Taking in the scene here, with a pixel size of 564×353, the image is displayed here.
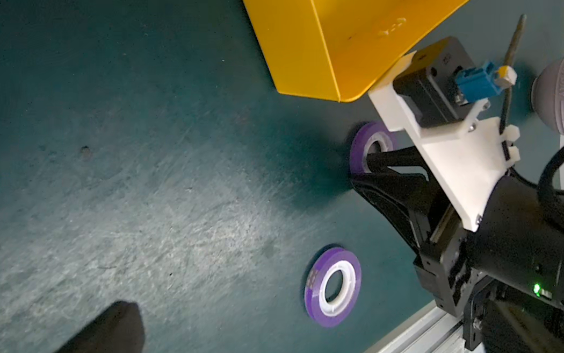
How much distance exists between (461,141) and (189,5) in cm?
16.1

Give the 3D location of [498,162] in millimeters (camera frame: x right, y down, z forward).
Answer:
(131, -8, 207)

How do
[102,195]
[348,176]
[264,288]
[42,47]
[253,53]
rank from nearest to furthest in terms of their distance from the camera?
[42,47] < [102,195] < [253,53] < [264,288] < [348,176]

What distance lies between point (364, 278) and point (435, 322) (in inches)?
5.73

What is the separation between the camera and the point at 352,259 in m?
0.29

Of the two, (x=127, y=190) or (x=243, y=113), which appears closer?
(x=127, y=190)

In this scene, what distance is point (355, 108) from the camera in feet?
0.89

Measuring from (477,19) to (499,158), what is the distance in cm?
22.9

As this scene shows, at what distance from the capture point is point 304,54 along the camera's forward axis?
18.4 centimetres

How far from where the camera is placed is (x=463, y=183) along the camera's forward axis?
0.624ft

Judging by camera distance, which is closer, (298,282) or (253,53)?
(253,53)

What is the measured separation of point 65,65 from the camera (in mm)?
162

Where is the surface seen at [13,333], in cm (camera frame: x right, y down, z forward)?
(-11.2, 6.0, 17.5)

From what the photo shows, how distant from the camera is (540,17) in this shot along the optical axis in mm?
470

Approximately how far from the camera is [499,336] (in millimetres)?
92

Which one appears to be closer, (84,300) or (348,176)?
(84,300)

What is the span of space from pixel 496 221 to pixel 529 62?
397mm

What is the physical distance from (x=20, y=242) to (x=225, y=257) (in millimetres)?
100

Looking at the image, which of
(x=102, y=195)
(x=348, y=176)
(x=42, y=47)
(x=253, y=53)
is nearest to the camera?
(x=42, y=47)

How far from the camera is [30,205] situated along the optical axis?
6.59 inches

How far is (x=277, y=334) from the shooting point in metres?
0.27

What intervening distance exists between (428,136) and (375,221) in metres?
0.15

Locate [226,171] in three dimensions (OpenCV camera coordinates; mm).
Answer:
(-32, -4, 218)
